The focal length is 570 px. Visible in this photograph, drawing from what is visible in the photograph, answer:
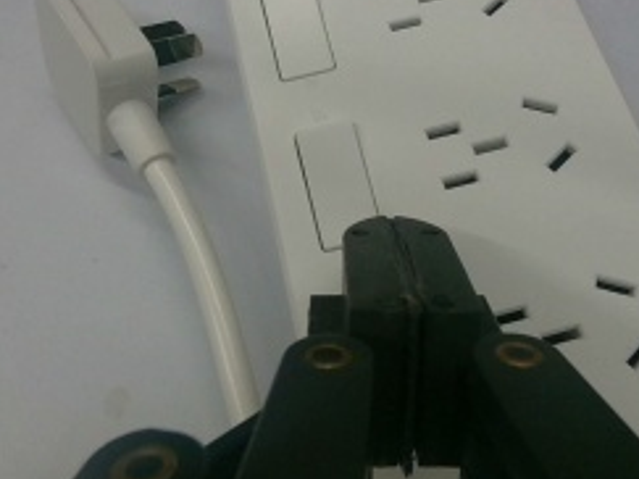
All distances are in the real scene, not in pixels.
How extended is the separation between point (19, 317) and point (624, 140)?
0.507 ft

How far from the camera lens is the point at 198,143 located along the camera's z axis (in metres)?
0.16

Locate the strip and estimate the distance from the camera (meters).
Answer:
(519, 75), 0.134 meters

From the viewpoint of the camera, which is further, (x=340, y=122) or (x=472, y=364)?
(x=340, y=122)

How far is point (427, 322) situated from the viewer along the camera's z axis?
75 millimetres

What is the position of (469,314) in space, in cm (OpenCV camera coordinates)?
(2.0, 1.0, 7.5)

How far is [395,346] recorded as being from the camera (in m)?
0.08

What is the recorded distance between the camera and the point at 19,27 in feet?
0.60

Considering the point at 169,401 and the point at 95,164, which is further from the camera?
the point at 95,164

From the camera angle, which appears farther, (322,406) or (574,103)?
(574,103)

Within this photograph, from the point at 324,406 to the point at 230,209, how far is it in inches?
3.91

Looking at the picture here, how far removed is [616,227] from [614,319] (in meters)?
0.02

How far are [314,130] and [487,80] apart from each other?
0.04 meters

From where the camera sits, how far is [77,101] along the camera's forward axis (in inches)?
5.98

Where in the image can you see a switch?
[332,185]

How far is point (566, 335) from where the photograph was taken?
114 millimetres

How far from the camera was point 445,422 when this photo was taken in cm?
7.7

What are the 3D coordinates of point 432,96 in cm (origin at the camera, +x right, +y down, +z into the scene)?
(2.7, -3.4, 13.4)

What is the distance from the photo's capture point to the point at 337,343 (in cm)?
7.3
